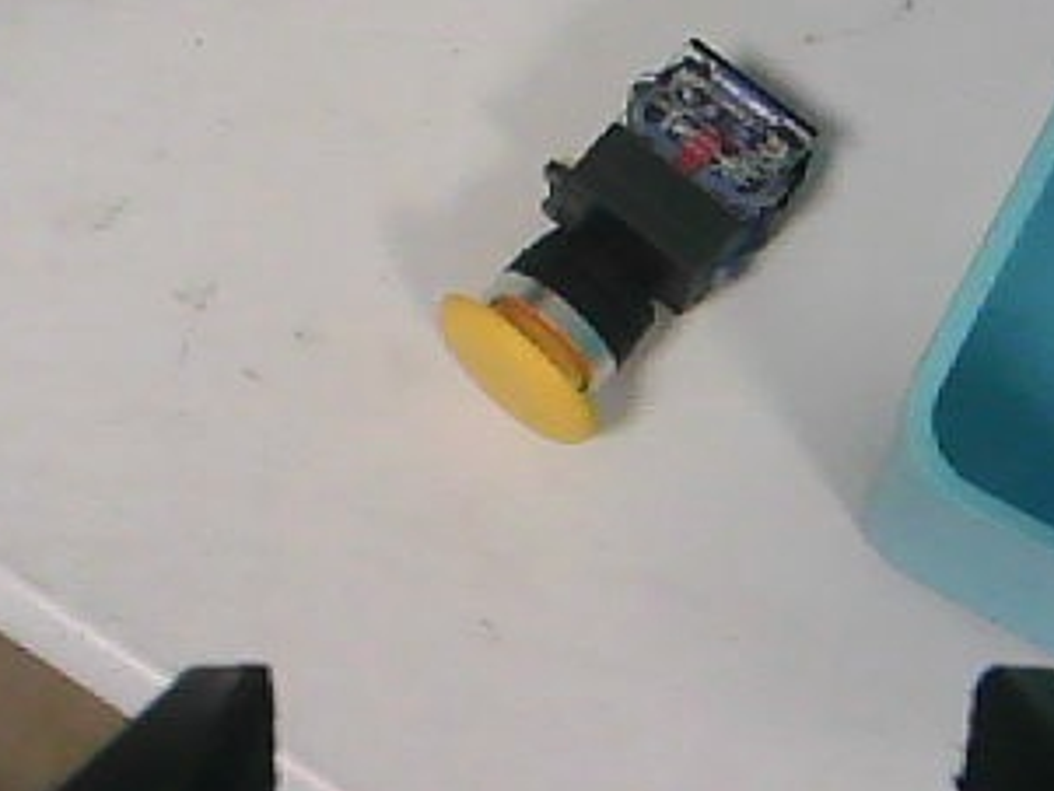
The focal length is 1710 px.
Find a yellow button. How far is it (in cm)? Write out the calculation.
Position in the image: (530, 379)
Edge pixels: (442, 308), (596, 424)
Span in the image = √((596 − 442)² + (424 − 308)²) = 193 px
Real span ≈ 3.7 cm
Distance from the camera = focal length × real span / span in the image = 1710 × 3.7 / 193 = 32.8 cm
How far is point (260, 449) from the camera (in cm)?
34.8
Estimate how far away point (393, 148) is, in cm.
36.6
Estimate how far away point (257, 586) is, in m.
0.34
